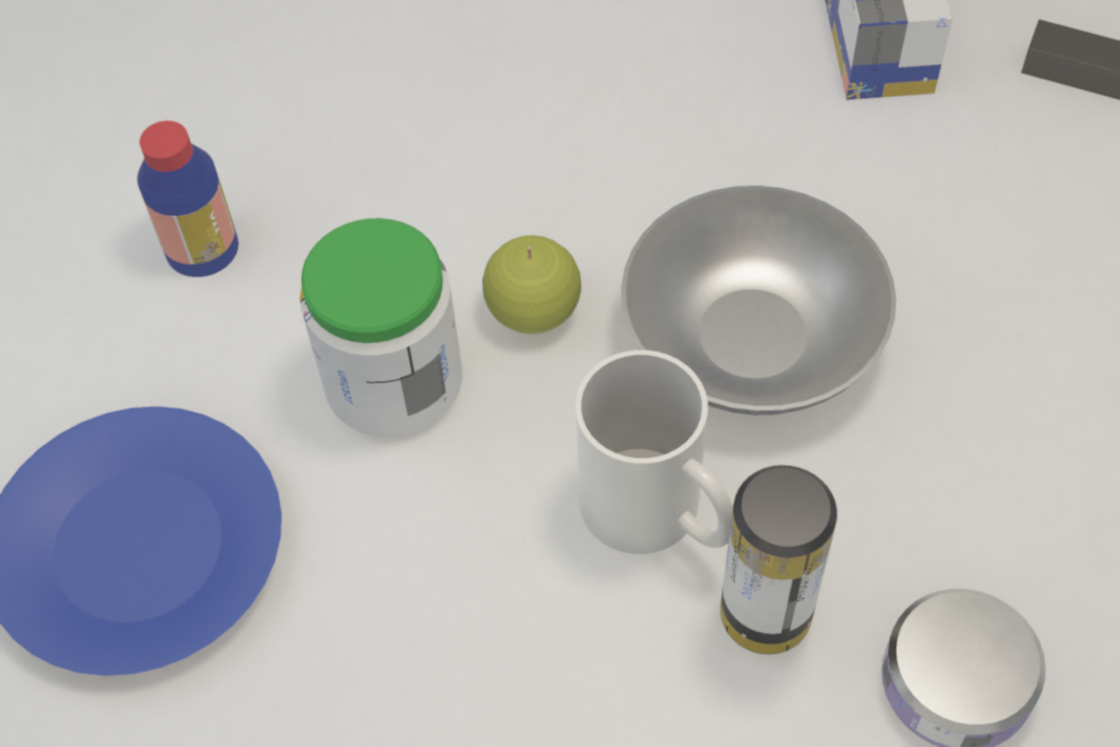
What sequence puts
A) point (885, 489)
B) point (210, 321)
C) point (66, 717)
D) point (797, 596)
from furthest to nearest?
point (210, 321) → point (885, 489) → point (66, 717) → point (797, 596)

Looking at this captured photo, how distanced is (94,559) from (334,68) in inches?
15.98

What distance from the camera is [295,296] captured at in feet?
3.563

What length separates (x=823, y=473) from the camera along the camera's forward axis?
3.298 ft

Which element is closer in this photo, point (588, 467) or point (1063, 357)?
point (588, 467)

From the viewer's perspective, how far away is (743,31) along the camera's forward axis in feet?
3.937

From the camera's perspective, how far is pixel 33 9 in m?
1.231

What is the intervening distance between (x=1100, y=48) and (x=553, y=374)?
1.479ft

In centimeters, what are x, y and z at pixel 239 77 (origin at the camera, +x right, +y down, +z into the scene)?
(-23.0, -21.2, 119.0)

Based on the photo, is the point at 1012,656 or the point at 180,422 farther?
the point at 180,422

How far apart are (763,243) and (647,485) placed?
0.239 metres

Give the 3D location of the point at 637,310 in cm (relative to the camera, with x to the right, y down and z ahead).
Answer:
(4.8, -3.9, 103.5)

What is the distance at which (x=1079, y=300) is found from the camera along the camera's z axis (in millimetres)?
1067

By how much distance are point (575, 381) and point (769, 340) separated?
126 millimetres

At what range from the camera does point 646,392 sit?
3.139ft

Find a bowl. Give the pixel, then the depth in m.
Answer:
[760,296], 1.071 m

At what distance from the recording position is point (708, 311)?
1066 millimetres

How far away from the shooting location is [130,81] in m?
1.190
